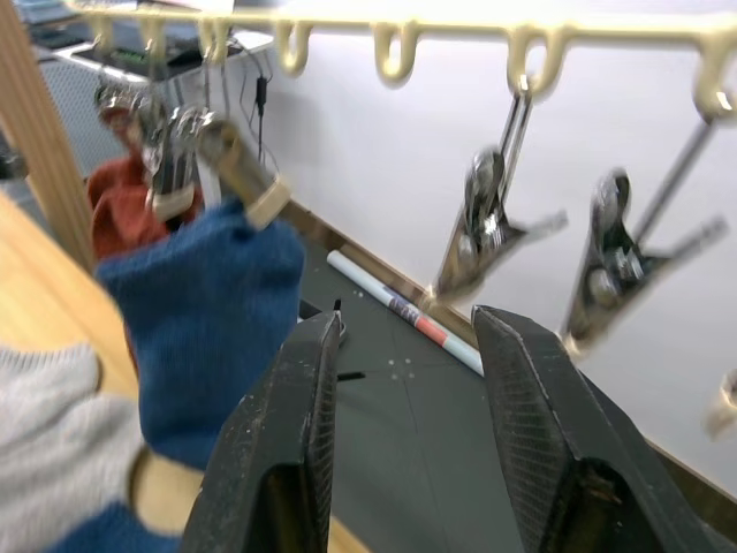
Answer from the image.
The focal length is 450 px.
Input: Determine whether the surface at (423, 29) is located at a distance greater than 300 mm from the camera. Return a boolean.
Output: false
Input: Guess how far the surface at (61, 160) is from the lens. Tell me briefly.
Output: It's 477 mm away.
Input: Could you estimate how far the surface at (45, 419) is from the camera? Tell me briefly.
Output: It's roughly 287 mm from the lens.
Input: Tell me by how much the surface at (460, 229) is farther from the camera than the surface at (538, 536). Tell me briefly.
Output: Estimated 157 mm.
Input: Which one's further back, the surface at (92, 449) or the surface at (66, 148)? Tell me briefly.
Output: That's the surface at (66, 148).
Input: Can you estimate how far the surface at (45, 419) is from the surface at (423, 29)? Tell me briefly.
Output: Estimated: 320 mm.
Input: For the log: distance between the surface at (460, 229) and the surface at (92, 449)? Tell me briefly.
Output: Around 259 mm.
